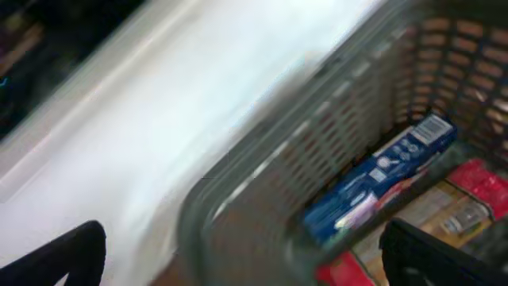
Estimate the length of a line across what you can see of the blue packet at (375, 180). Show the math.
Actual span ≈ 26.7 cm
Opposite edges: (313, 235), (445, 119)
Span in the image = √((445 − 313)² + (235 − 119)²) = 176 px
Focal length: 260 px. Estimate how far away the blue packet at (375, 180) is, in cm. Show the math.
Distance = focal length × actual span ÷ span in the image = 260 × 26.7 ÷ 176 = 39.4 cm
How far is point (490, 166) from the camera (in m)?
0.378
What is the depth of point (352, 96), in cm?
34.6
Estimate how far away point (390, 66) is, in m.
0.349
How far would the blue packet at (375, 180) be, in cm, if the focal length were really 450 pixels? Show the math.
Distance = focal length × actual span ÷ span in the image = 450 × 26.7 ÷ 176 = 68.3 cm
